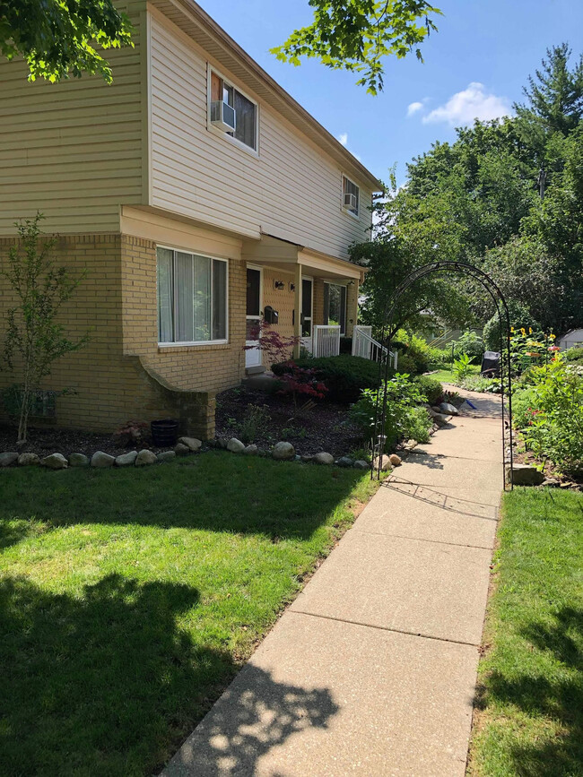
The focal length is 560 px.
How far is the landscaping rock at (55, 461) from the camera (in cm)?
665.2
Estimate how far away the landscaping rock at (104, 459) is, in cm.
670.3
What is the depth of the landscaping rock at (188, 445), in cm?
735.4
